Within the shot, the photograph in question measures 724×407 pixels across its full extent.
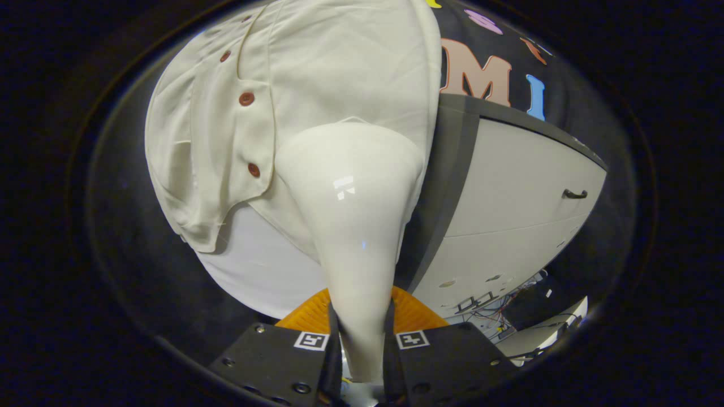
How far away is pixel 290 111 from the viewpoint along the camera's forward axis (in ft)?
0.33

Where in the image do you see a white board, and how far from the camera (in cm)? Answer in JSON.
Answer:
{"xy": [254, 271], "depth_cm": 20.1}

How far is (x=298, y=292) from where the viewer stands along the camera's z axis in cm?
22.4

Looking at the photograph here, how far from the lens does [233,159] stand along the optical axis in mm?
119

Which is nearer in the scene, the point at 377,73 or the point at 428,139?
the point at 377,73

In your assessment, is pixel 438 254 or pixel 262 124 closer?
pixel 262 124

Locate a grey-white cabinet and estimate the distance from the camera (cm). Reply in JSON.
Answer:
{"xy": [520, 209], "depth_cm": 15.4}

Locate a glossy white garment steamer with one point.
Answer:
(353, 215)

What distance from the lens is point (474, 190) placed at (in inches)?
5.52

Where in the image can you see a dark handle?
(573, 195)

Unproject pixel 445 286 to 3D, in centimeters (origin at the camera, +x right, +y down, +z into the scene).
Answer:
(14.4, 16.5, 28.2)

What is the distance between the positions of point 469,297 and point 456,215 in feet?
1.27

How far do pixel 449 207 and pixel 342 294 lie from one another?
0.12m

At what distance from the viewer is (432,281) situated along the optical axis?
26.0cm

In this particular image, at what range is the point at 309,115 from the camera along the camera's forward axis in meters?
0.10

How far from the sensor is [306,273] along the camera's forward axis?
7.84 inches

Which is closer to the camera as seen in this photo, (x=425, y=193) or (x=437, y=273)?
(x=425, y=193)

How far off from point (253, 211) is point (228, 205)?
0.104ft

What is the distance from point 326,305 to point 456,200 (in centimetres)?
14.0

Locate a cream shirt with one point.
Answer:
[339, 62]

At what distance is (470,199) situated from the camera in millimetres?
147

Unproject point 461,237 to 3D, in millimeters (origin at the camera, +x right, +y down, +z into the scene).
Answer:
(107, 39, 184)
